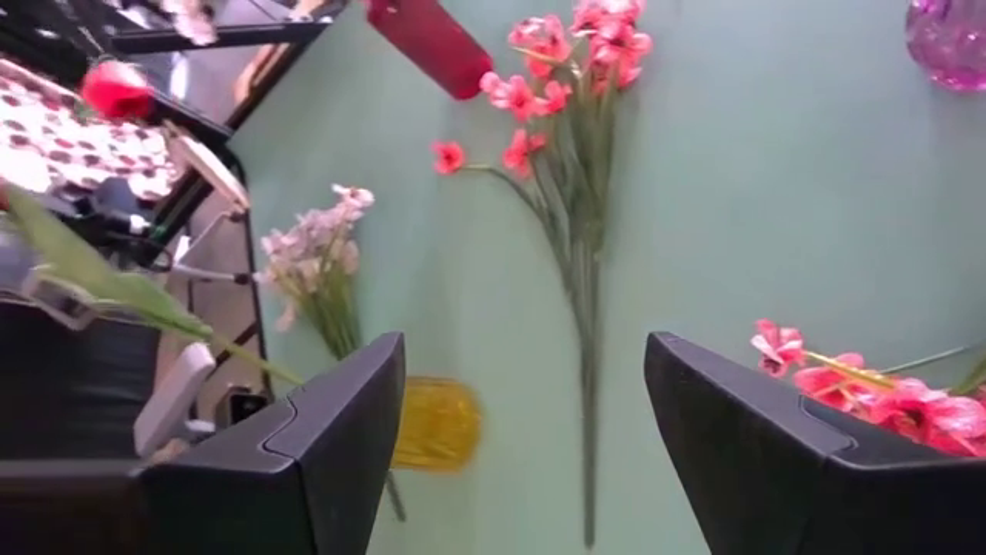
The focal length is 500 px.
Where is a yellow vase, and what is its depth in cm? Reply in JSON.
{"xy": [439, 418], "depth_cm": 34.1}
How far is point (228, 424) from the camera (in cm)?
45.7
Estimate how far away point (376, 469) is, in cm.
8.6
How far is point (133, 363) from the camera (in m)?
2.38
